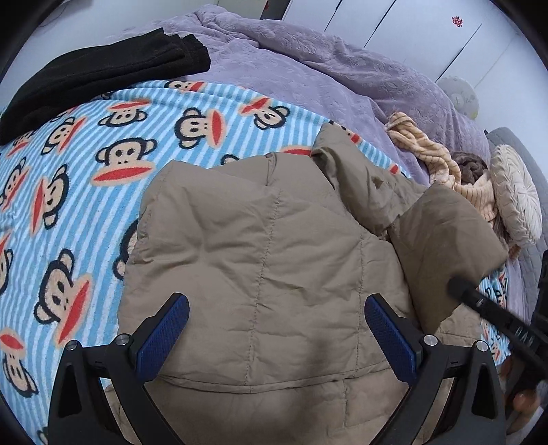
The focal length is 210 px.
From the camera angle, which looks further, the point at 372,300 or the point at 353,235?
the point at 353,235

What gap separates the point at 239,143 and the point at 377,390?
1.075ft

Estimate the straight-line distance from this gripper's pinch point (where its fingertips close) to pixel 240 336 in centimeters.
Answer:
4.3

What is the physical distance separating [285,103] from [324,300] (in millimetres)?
316

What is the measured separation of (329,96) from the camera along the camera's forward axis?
1.378ft

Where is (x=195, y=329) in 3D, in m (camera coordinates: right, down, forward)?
(-0.052, 0.063, 0.121)

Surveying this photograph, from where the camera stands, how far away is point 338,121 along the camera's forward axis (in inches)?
14.40

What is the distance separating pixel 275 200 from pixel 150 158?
15.1 cm

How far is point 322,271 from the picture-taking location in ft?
0.57

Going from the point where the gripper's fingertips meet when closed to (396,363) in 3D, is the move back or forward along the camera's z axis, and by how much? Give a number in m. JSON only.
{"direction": "back", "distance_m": 0.064}

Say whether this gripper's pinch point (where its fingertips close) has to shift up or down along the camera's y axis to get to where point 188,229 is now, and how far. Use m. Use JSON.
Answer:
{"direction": "up", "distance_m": 0.038}

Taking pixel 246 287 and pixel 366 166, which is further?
pixel 366 166

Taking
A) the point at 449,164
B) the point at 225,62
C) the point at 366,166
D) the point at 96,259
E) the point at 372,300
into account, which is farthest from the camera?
the point at 449,164

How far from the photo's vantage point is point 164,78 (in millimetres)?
265

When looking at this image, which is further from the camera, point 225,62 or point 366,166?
point 225,62

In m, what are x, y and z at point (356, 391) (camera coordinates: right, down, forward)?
(0.076, 0.148, 0.146)

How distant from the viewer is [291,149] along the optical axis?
284mm

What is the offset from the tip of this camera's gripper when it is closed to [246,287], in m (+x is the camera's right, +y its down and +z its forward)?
(-0.022, 0.004, 0.020)

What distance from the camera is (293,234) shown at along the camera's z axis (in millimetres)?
175

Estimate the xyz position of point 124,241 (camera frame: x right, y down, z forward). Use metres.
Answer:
(-0.137, 0.007, 0.155)

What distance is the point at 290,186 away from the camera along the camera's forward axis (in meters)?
0.20

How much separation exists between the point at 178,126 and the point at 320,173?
193 millimetres

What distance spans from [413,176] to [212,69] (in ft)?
1.76

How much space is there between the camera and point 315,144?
0.25 meters

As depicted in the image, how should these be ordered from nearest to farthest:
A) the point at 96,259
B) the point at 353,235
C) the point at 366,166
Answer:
the point at 96,259
the point at 353,235
the point at 366,166

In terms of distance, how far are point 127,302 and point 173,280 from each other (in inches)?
1.48

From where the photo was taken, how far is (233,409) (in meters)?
0.11
